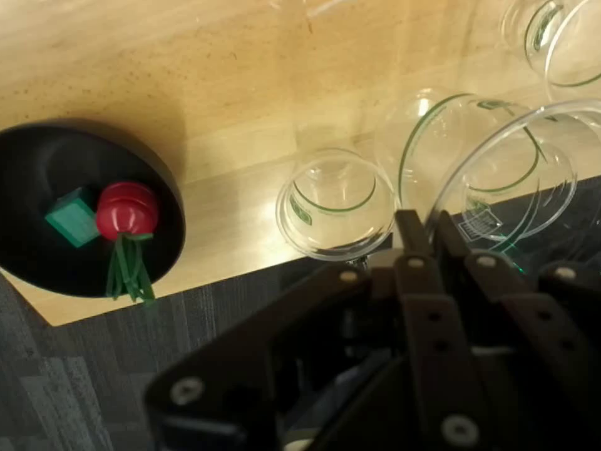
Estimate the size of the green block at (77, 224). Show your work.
Physical span ≈ 4.7 cm
Endpoints: (62, 197), (88, 242)
Apparent span = √((88 - 62)² + (242 - 197)²) = 52 px
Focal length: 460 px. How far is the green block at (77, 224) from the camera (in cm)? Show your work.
Depth = focal length · physical span / apparent span = 460 · 4.7 / 52 = 41.6 cm
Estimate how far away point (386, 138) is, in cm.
44.3
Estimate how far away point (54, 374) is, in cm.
172.3
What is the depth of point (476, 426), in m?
0.067
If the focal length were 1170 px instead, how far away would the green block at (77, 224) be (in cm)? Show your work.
Depth = focal length · physical span / apparent span = 1170 · 4.7 / 52 = 105.8 cm
